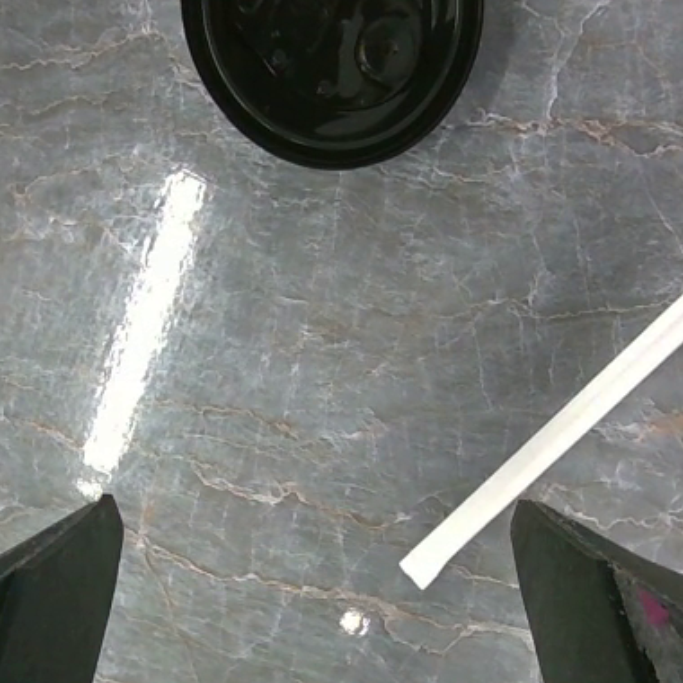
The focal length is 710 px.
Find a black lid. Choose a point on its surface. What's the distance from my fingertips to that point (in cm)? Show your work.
Where the fingertips would meet: pixel (314, 518), depth ≈ 14.9 cm
Black lid: pixel (337, 78), depth ≈ 23.0 cm
Forward = object depth - fingertip depth = 23.0 - 14.9 = 8.1 cm
Right of the fingertips ≈ 0.6 cm
Down from the fingertips ≈ -13.3 cm
Distance = √(forward² + right² + down²) = √(8.1² + 0.6² + (-13.3)²) = 15.6 cm
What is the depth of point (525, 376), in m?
0.259
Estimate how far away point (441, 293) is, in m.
0.257
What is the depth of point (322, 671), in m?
0.302
